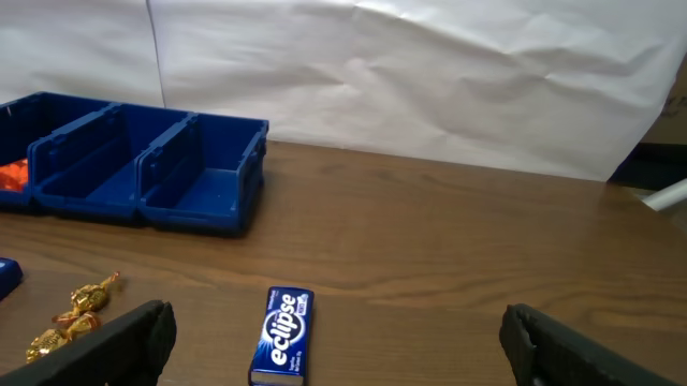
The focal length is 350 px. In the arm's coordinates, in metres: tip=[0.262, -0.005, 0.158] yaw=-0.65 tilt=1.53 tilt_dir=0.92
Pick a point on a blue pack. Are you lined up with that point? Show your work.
Blue pack: at (280, 359)
Where the gripper would land if it went straight down: below the image
Gap right in the image ≈ -0.026 m
Gap up in the image ≈ 0.079 m
Image right, in the arm's axes = (cos(yaw), sin(yaw)) = (cos(-0.65), sin(-0.65)) = (0.796, -0.605)
Image up, in the arm's axes = (-sin(yaw), cos(yaw)) = (0.605, 0.796)
Move = gap right × image right + gap up × image up = -0.026 × (0.796, -0.605) + 0.079 × (0.605, 0.796) = (0.027, 0.079) m
New position = tip + move = (0.262, -0.005) + (0.027, 0.079) = (0.289, 0.074) m
Distance to move = √(0.027² + 0.079²) = 0.083 m
Lined up (within 0.02 m)? 0.083 ≥ 0.02, so no
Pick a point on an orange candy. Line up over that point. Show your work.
Orange candy: at (15, 171)
Where the gripper would land if it went straight down: below the image
Gap right in the image ≈ -0.336 m
Gap up in the image ≈ 0.252 m
Image right, in the arm's axes = (cos(yaw), sin(yaw)) = (cos(-0.65), sin(-0.65)) = (0.796, -0.605)
Image up, in the arm's axes = (-sin(yaw), cos(yaw)) = (0.605, 0.796)
Move = gap right × image right + gap up × image up = -0.336 × (0.796, -0.605) + 0.252 × (0.605, 0.796) = (-0.115, 0.404) m
New position = tip + move = (0.262, -0.005) + (-0.115, 0.404) = (0.147, 0.399) m
Distance to move = √((-0.115)² + 0.404²) = 0.420 m
Already lined up (within 0.02 m)? 0.420 ≥ 0.02, so no
